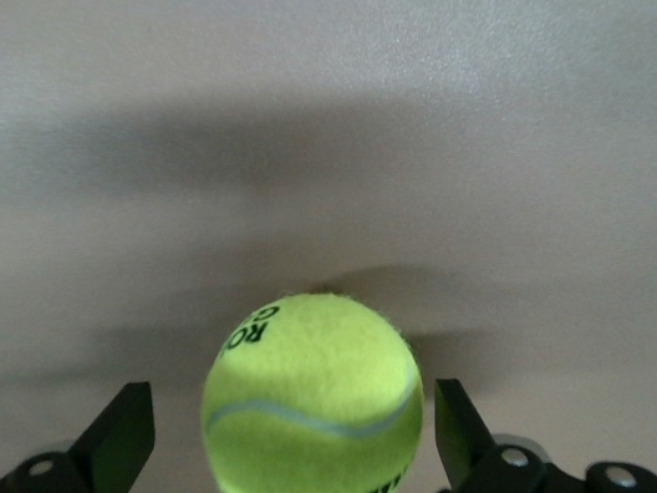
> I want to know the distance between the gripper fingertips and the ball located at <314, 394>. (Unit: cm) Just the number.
4.1
